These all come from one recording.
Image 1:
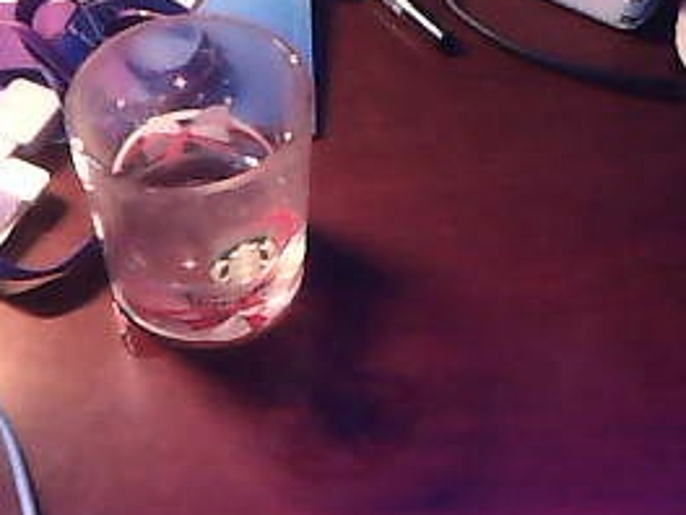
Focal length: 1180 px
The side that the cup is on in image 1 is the left.
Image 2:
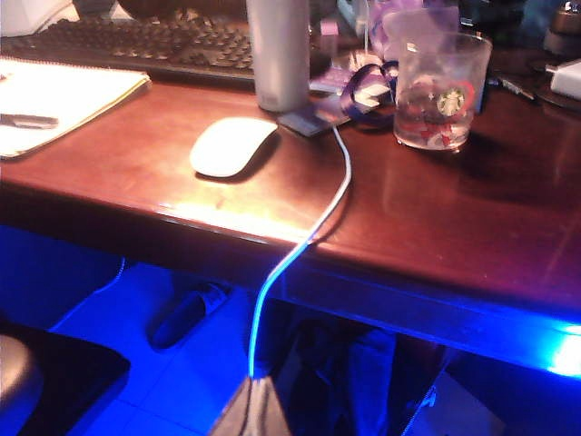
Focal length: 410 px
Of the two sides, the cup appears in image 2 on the right.
